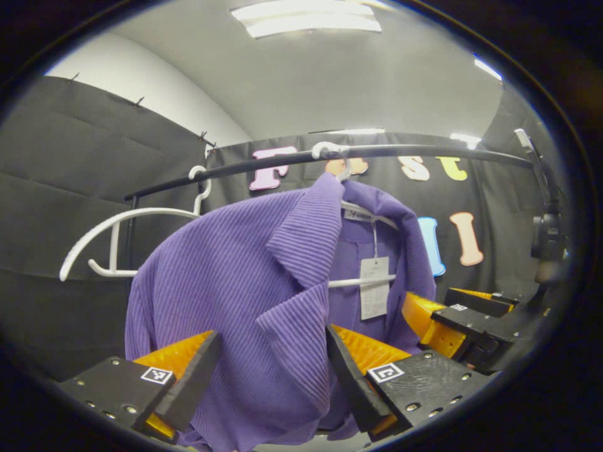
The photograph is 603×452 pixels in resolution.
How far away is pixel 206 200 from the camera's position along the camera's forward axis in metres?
1.07

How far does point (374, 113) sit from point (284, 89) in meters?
1.19

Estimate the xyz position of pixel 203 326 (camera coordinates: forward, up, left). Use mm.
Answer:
(129, -93, 75)

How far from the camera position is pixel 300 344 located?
4.26 inches

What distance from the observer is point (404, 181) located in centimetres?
91.1

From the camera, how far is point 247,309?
5.57 inches

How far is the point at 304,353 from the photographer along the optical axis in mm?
106

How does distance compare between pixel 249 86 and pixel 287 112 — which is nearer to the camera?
pixel 249 86

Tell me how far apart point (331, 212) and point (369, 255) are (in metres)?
0.13

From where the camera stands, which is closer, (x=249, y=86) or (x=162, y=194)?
(x=162, y=194)

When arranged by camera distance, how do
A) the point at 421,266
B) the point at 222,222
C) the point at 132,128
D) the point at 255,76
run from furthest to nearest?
the point at 255,76, the point at 132,128, the point at 421,266, the point at 222,222

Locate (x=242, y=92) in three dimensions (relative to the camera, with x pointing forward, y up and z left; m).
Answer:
(1.779, 1.783, 0.598)

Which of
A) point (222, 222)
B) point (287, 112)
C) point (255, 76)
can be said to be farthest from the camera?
point (287, 112)

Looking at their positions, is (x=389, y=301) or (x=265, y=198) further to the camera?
(x=389, y=301)

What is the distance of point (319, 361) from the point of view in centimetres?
10.7

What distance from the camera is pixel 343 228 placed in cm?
24.4

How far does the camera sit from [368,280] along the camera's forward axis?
0.24 metres

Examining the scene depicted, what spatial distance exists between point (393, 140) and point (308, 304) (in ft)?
3.94

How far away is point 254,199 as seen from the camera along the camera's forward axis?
17.7cm

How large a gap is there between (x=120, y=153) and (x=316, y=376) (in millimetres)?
1141

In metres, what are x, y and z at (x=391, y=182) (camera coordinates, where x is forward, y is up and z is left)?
(0.928, 0.246, -0.465)

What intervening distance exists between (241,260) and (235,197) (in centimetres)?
97.9

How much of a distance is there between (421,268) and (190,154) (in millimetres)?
1353
